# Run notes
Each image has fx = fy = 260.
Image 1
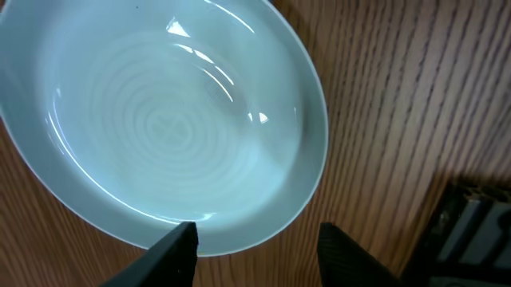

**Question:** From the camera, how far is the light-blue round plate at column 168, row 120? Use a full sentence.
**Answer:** The depth of the light-blue round plate at column 168, row 120 is 6 inches.

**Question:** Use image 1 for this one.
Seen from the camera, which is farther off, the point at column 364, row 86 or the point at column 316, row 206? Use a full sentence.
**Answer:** Looking at the point at column 364, row 86 and the point at column 316, row 206, the one further back is the point at column 316, row 206.

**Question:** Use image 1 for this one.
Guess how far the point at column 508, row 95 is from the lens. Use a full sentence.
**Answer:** Looking through the camera, the point at column 508, row 95 is about 5 inches away.

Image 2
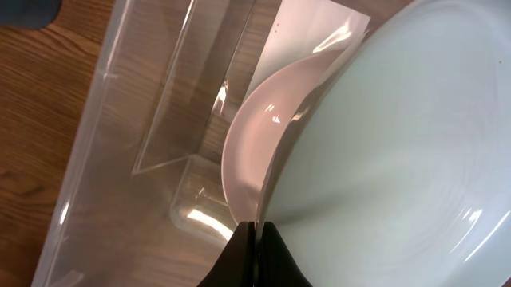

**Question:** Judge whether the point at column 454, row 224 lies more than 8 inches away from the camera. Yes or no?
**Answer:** no

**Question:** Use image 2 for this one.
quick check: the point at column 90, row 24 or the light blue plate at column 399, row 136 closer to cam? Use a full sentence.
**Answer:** Between the point at column 90, row 24 and the light blue plate at column 399, row 136, the one closer to the camera is the light blue plate at column 399, row 136.

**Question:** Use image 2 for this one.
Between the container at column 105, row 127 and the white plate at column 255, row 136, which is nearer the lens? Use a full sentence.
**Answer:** Comparing how far the white plate at column 255, row 136 and the container at column 105, row 127 are from the camera, the nearer is the white plate.

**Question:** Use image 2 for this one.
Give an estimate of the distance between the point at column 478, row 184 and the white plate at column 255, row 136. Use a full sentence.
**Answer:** The segment joining the point at column 478, row 184 and the white plate at column 255, row 136 has a length of 6 inches.

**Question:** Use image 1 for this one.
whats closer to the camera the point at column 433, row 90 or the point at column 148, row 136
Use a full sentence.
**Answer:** Out of the point at column 433, row 90 and the point at column 148, row 136, closest to the camera is the point at column 433, row 90.

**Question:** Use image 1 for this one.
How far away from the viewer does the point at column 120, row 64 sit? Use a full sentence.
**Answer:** The distance between the lens and the point at column 120, row 64 is 6 inches.

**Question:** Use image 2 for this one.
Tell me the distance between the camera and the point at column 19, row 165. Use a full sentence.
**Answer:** The point at column 19, row 165 is at a depth of 11 inches.

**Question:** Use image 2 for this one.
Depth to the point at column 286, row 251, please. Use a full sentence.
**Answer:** The point at column 286, row 251 has a depth from the camera of 3 inches.

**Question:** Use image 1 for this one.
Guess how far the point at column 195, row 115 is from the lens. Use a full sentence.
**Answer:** The z-distance from the camera to the point at column 195, row 115 is 6 inches.

